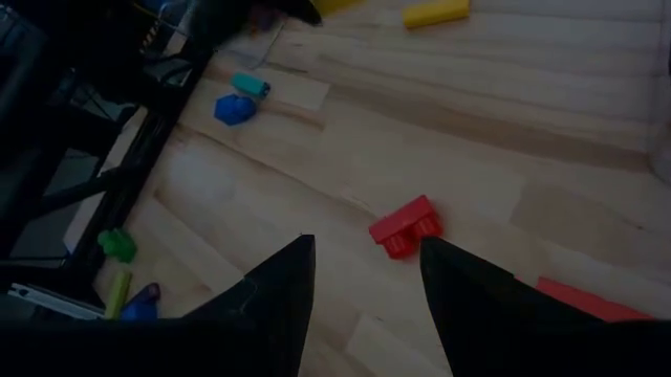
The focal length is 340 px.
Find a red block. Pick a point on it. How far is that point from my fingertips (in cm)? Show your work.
Where the fingertips would meet: pixel (371, 248), depth ≈ 10.9 cm
Red block: pixel (408, 227), depth ≈ 31.8 cm
Forward = object depth - fingertip depth = 31.8 - 10.9 = 20.9 cm
Right of the fingertips ≈ 5.4 cm
Down from the fingertips ≈ 1.7 cm
Distance = √(forward² + right² + down²) = √(20.9² + 5.4² + 1.7²) = 21.7 cm
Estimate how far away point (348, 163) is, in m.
0.408
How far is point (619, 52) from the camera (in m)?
0.297
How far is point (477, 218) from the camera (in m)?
0.316
